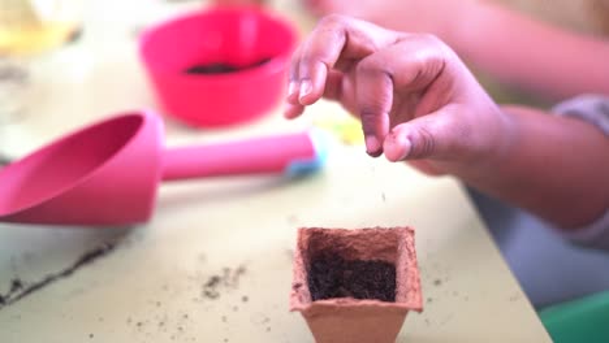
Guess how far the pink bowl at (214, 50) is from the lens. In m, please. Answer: 0.709
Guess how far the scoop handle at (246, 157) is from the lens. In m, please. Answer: 0.588
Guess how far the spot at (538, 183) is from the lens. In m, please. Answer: 0.581
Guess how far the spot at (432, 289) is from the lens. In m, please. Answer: 0.510
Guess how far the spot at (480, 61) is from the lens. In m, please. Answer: 0.706
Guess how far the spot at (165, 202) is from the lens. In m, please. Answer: 0.591
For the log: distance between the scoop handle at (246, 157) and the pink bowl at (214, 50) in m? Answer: 0.152
